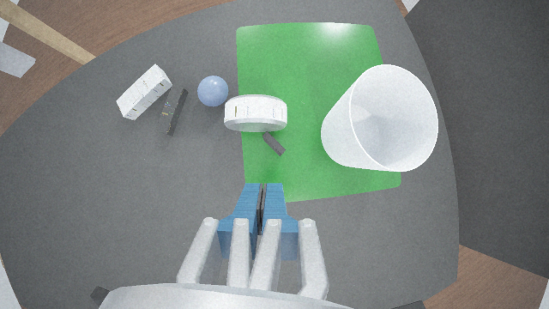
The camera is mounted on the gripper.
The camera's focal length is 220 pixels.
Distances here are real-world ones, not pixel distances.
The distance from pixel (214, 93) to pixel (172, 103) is 7.8 centimeters.
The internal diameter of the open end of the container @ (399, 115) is 10.9 centimeters.
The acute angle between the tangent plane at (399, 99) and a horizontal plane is 88°.
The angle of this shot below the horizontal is 87°.
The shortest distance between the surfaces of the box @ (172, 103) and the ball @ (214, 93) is 2.8 centimeters.
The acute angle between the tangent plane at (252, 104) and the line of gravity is 89°.
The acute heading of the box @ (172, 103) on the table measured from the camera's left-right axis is 72°.
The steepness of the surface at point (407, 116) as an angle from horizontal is 88°.
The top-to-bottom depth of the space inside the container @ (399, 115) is 14.1 centimeters.
